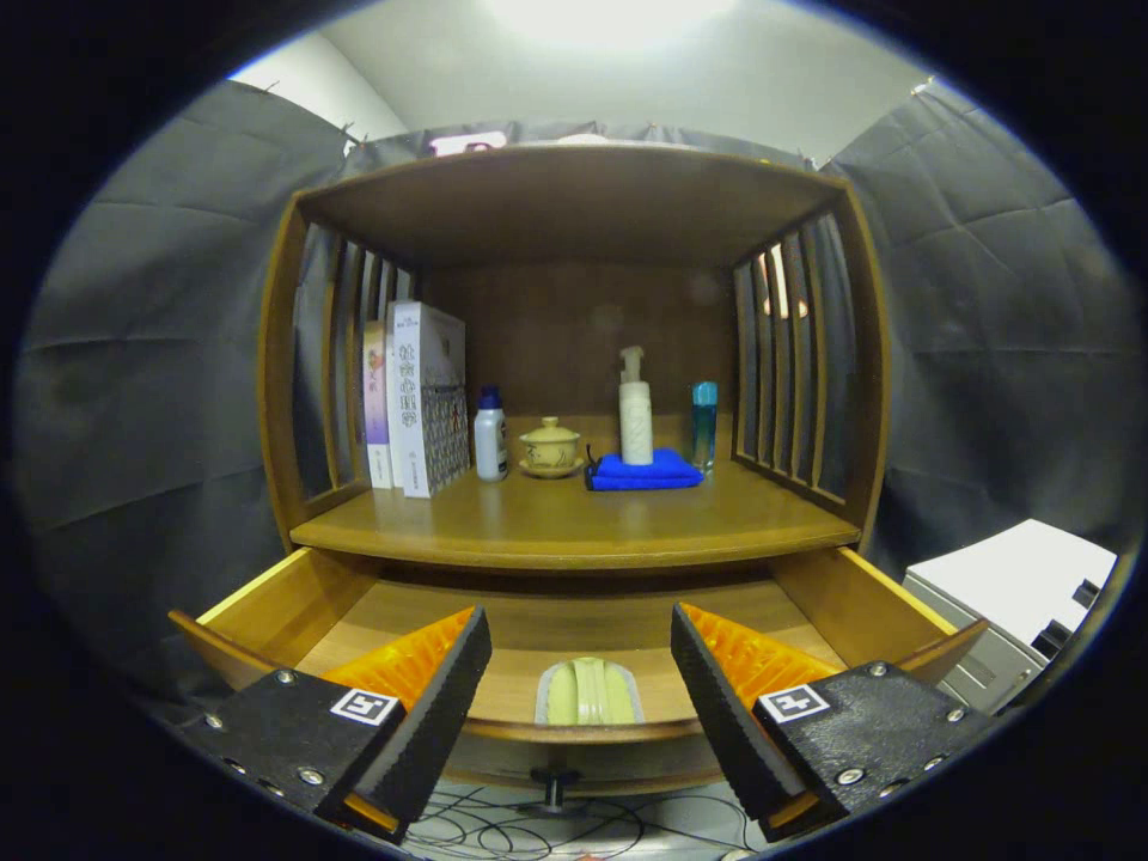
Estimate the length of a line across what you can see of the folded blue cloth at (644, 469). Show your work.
Real size ≈ 13.1 cm
Edges: (586, 474), (692, 466)
Size in the image = √((692 − 586)² + (474 − 466)²) = 106 px
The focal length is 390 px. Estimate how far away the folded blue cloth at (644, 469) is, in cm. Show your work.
Depth = focal length × real size ÷ size in the image = 390 × 13.1 ÷ 106 = 48.2 cm
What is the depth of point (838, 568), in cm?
27.7
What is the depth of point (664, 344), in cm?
58.7
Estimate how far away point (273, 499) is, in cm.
26.8
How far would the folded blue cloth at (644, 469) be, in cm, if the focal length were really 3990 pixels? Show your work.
Depth = focal length × real size ÷ size in the image = 3990 × 13.1 ÷ 106 = 493.1 cm
